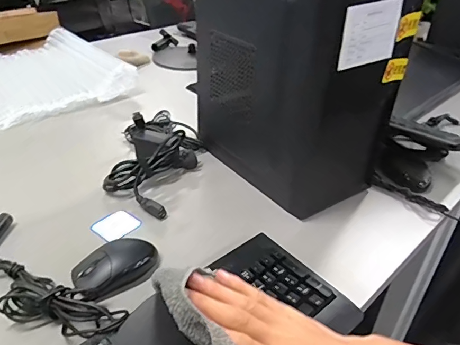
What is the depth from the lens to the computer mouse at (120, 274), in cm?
51.6
